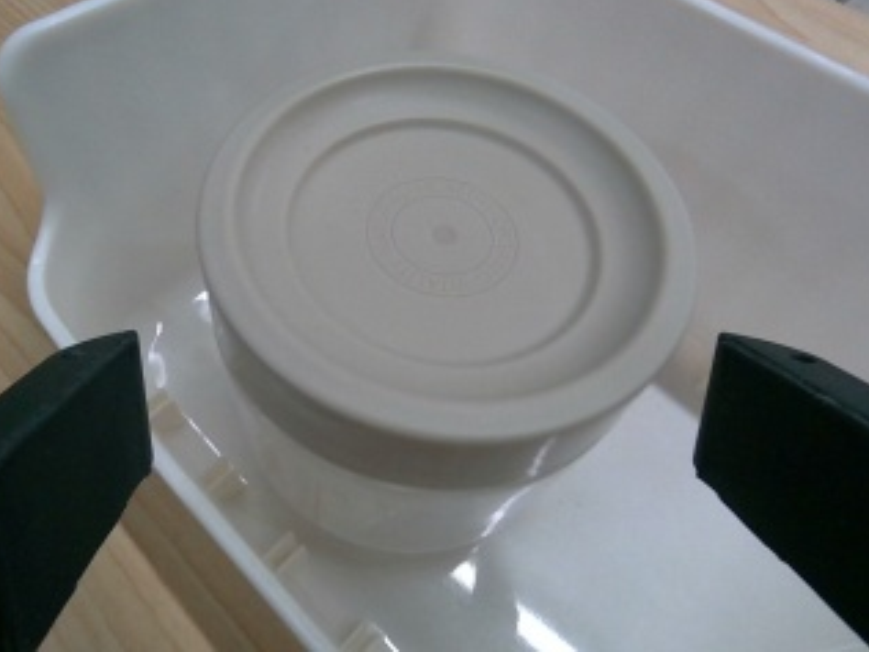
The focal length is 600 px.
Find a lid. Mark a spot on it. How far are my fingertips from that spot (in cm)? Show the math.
Where the fingertips would meet: pixel (414, 356), depth ≈ 11.2 cm
Lid: pixel (446, 237), depth ≈ 9.9 cm
Forward = object depth − fingertip depth = 9.9 − 11.2 = -1.3 cm
Right of the fingertips ≈ 0.4 cm
Down from the fingertips ≈ -2.0 cm
Total distance = √(forward² + right² + down²) = √((-1.3)² + 0.4² + (-2.0)²) = 2.4 cm
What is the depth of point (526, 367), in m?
0.085
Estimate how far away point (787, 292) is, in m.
0.149
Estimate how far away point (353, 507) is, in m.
0.149
